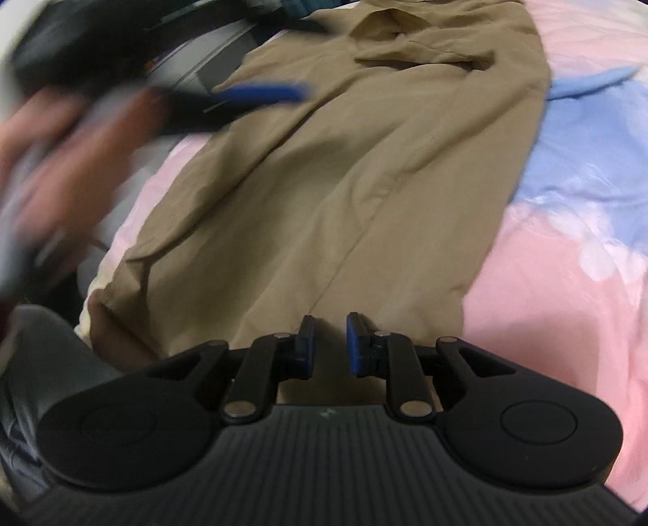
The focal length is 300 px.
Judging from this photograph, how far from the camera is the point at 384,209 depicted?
0.626ft

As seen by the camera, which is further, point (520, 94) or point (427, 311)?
point (520, 94)

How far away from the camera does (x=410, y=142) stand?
0.666 feet

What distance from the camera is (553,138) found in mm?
164

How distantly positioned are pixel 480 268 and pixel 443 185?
6.1cm

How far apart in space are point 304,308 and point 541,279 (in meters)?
0.131

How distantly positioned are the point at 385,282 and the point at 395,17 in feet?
1.205

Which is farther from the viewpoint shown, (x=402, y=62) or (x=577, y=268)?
(x=402, y=62)

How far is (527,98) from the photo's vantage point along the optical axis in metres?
0.181

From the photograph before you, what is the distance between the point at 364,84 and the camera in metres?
0.288

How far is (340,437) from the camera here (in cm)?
5.2

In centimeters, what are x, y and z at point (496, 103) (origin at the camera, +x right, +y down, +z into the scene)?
(12.9, -11.6, 18.5)

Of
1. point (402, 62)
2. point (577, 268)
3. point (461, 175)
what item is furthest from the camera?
point (402, 62)

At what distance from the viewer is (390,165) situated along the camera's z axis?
0.199 meters

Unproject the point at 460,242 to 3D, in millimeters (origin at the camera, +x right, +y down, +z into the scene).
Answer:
(74, -6, 160)

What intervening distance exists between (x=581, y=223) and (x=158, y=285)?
0.327 meters

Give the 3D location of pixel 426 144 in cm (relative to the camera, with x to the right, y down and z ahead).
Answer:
(6.7, -7.6, 19.2)

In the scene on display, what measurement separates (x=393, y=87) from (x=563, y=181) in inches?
7.34

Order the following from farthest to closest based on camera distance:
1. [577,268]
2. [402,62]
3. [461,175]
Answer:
[402,62]
[461,175]
[577,268]

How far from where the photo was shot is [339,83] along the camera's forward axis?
30.0cm

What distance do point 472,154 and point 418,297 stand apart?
108mm

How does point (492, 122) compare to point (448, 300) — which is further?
point (492, 122)

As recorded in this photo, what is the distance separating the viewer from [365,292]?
166 mm
